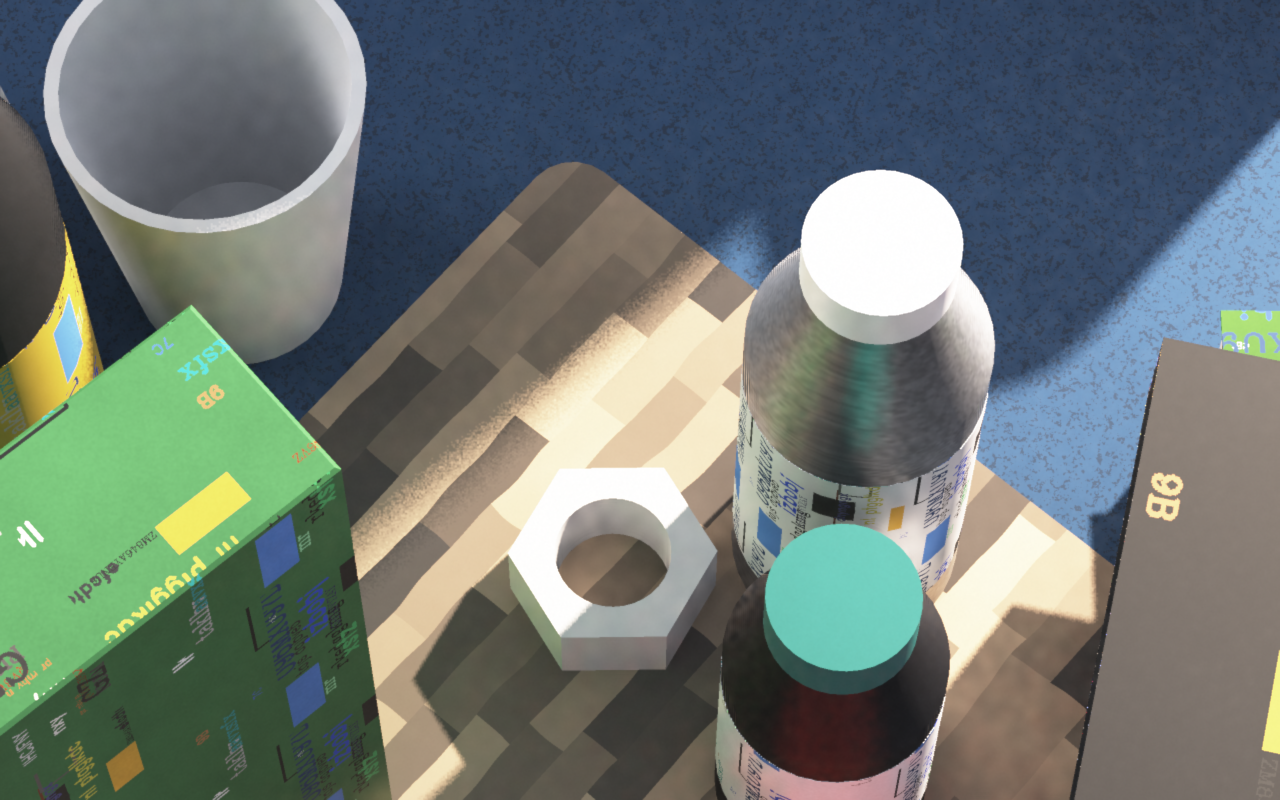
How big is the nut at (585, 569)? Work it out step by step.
True size ≈ 4.4 cm
Edge pixels: (509, 570), (715, 568)
Size in the image = √((715 - 509)² + (570 - 568)²) = 206 px
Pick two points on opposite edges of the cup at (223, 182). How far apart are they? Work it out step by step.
True size ≈ 5.9 cm
Edge pixels: (74, 182), (354, 182)
Size in the image = 354 - 74 = 280 px
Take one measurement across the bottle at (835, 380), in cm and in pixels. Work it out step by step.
True size ≈ 4.8 cm
Edge pixels: (741, 374), (987, 392)
Size in the image = √((987 - 741)² + (392 - 374)²) = 247 px
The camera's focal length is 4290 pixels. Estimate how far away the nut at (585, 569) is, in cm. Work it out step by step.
Depth = focal length · true size / size in the image = 4290 · 4.4 / 206 = 91.6 cm
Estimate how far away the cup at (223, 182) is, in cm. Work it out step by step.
Depth = focal length · true size / size in the image = 4290 · 5.9 / 280 = 90.4 cm
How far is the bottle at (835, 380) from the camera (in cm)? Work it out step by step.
Depth = focal length · true size / size in the image = 4290 · 4.8 / 247 = 83.4 cm
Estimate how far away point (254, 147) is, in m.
0.951
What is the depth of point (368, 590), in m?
0.928
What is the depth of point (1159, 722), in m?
0.849
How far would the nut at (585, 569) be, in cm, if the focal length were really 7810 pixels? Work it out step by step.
Depth = focal length · true size / size in the image = 7810 · 4.4 / 206 = 166.8 cm
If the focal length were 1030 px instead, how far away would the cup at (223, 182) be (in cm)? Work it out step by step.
Depth = focal length · true size / size in the image = 1030 · 5.9 / 280 = 21.7 cm
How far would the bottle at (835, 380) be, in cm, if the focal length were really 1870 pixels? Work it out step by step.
Depth = focal length · true size / size in the image = 1870 · 4.8 / 247 = 36.3 cm
